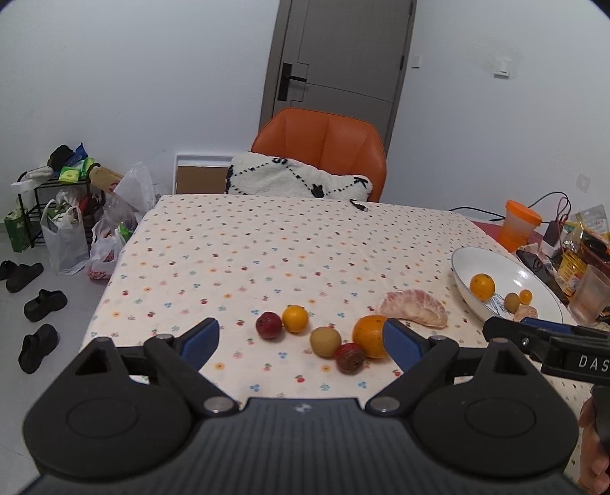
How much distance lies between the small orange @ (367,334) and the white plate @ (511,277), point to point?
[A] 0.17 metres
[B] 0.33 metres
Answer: B
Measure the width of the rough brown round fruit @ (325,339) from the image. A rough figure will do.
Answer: 0.03 metres
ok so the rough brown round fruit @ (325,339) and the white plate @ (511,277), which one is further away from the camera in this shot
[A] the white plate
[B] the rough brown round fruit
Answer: A
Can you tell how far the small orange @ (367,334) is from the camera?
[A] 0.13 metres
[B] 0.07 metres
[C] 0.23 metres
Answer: C
